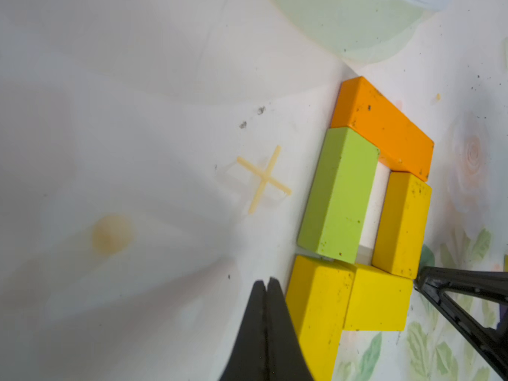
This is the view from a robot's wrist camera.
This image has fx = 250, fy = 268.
What's the actual width across the green block @ (334, 214), in centimeters?
=> 3.2 cm
What distance is the small yellow block @ (379, 302) from the camera at, in centimeters?
=> 14.1 cm
Next, the distance between the small yellow block @ (379, 302) and the green block @ (334, 214). Use centimeters.
=> 6.3 cm
Can you estimate how long the green block @ (334, 214) is, in centimeters?
=> 6.0 cm
